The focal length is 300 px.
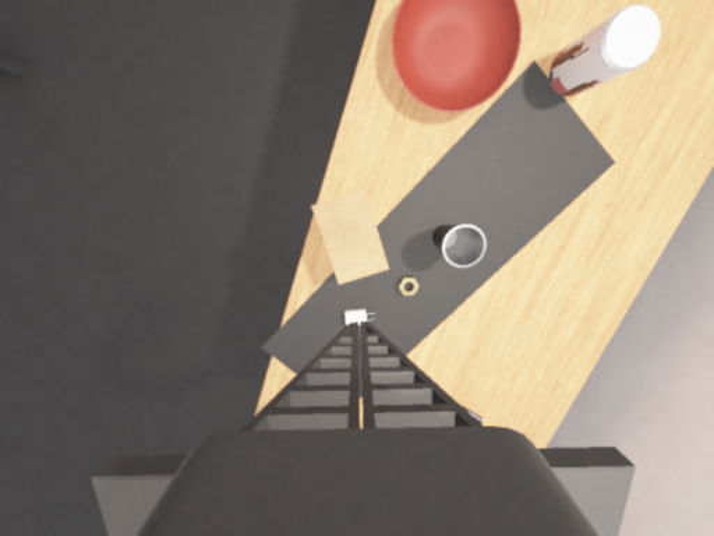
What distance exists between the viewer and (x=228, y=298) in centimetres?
149.4

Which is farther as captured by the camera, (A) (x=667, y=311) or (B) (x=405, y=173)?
(A) (x=667, y=311)

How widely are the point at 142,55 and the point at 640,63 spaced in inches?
64.42

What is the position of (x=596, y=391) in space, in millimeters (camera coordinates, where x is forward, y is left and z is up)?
(706, -571, -295)

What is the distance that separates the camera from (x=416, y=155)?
0.508m

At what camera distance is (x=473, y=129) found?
1.630ft

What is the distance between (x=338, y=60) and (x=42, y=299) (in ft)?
6.020

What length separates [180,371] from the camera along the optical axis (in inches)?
62.80

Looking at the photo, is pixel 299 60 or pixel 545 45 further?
pixel 299 60

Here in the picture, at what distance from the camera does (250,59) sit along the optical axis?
123.6 cm

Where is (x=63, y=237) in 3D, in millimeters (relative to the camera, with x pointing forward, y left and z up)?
(1411, 1401, 143)

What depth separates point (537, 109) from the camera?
0.491m

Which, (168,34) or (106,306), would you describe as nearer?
(168,34)

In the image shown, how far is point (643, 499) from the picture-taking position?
0.557 meters

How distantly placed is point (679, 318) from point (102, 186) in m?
2.022

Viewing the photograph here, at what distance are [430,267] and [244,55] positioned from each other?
1268 mm

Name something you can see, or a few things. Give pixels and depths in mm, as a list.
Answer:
- can (605, 50): 375 mm
- bowl (455, 50): 466 mm
- cup (460, 243): 519 mm
- nut (407, 291): 554 mm
- box (350, 236): 441 mm
- plug (357, 316): 554 mm

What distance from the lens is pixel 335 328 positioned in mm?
584
